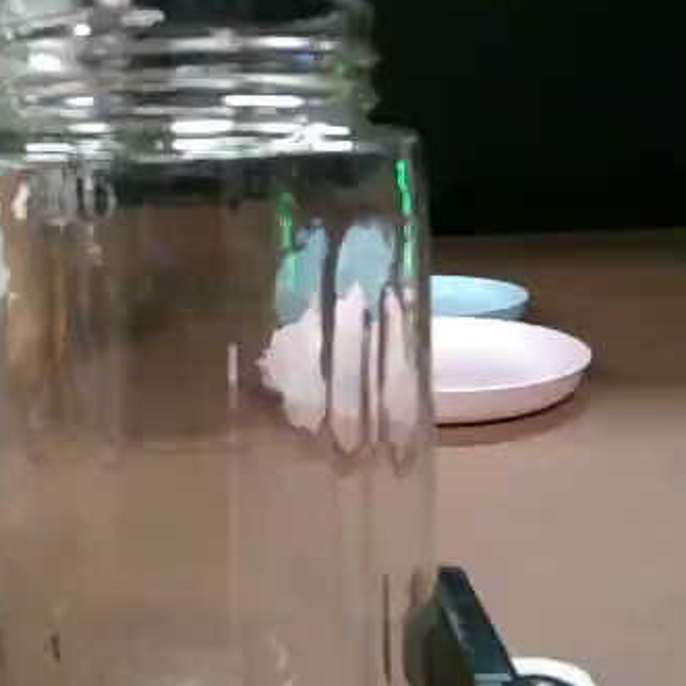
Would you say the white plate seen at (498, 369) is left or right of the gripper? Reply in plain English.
I'm going with right.
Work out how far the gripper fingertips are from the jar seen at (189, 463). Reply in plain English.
I estimate 5.7 cm.
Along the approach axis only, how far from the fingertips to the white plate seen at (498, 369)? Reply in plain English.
33.7 cm more.
